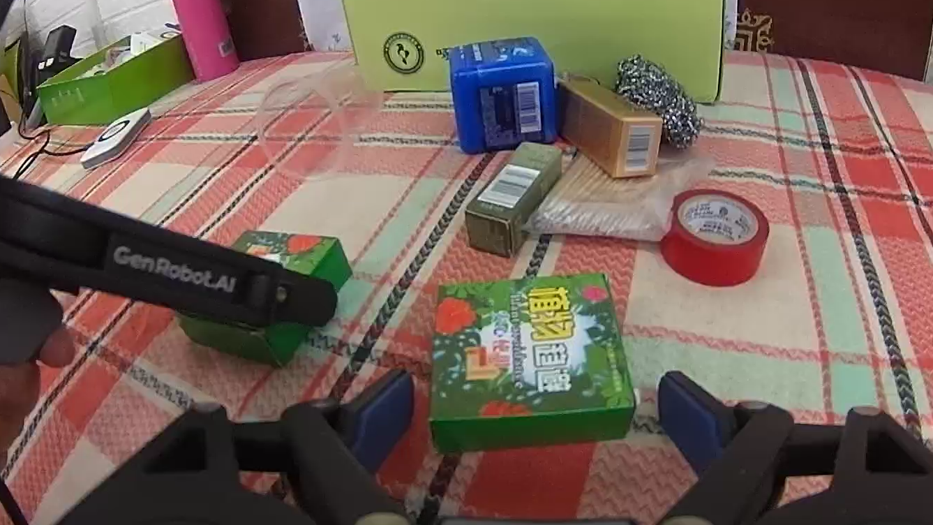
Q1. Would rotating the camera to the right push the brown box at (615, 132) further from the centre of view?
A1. No.

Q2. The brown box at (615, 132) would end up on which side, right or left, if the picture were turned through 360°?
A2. Right.

